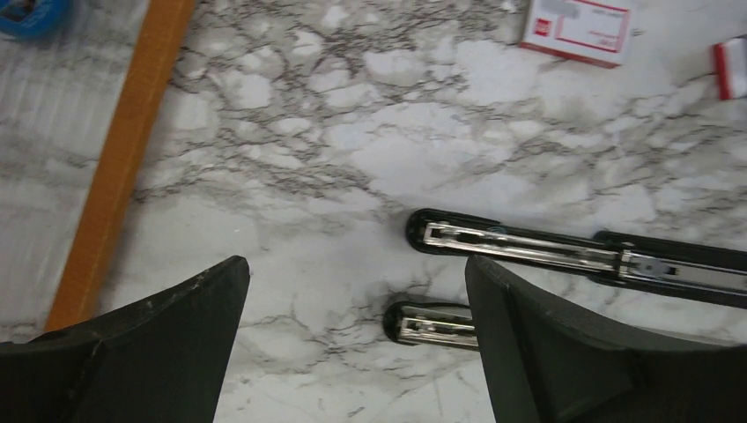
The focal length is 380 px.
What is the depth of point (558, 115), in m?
0.254
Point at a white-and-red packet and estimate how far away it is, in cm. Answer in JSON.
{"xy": [729, 52], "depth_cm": 25.0}
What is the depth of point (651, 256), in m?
0.243
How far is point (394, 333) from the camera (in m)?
0.235
